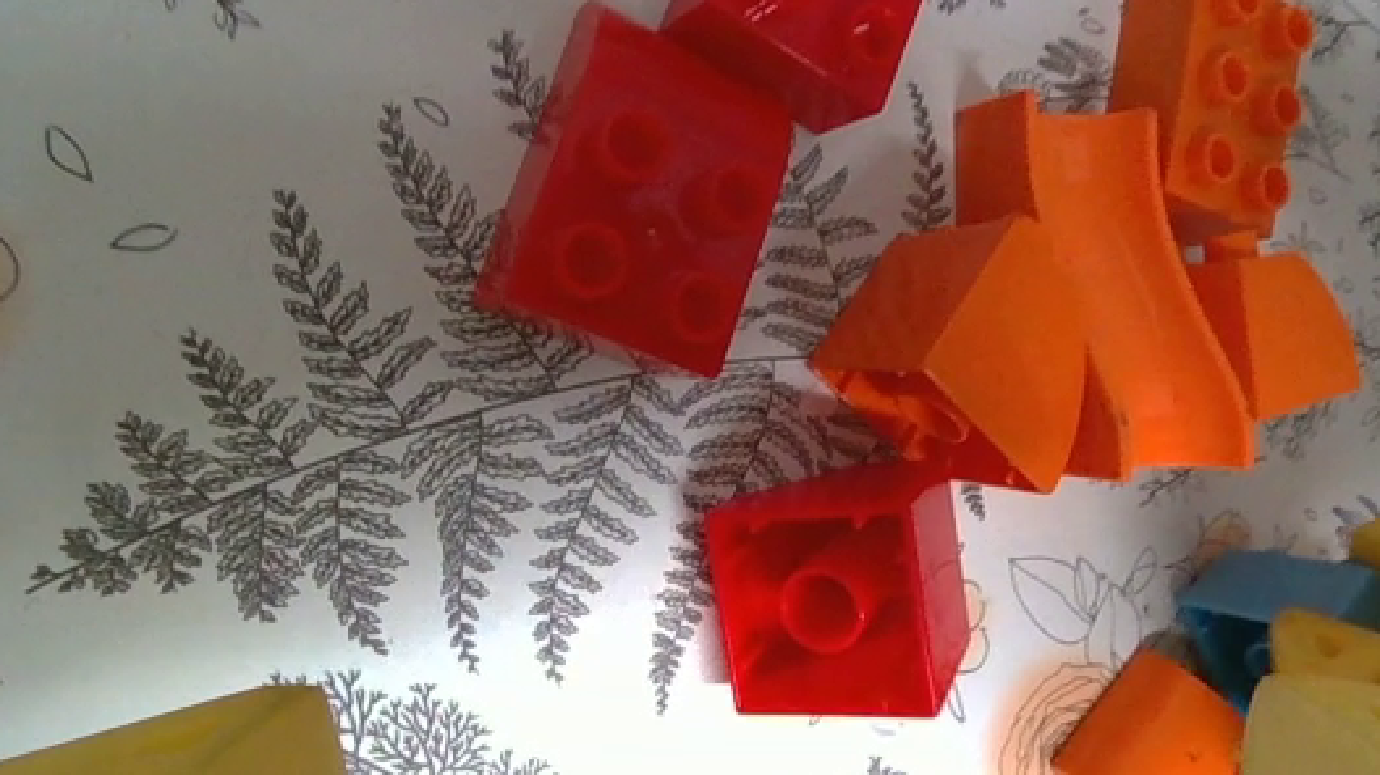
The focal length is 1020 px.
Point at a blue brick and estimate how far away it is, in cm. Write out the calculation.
Position in the image: (1229, 611)
Edges: (1197, 650), (1360, 566)
Span in pixels = √((1360 - 1197)² + (650 - 566)²) = 183 px
Physical span ≈ 3.7 cm
Distance from the camera = focal length × physical span / span in pixels = 1020 × 3.7 / 183 = 20.6 cm
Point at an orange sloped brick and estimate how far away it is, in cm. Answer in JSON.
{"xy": [957, 349], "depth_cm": 14.5}
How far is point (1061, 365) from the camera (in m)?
0.155
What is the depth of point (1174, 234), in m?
0.199
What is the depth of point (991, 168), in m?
0.176
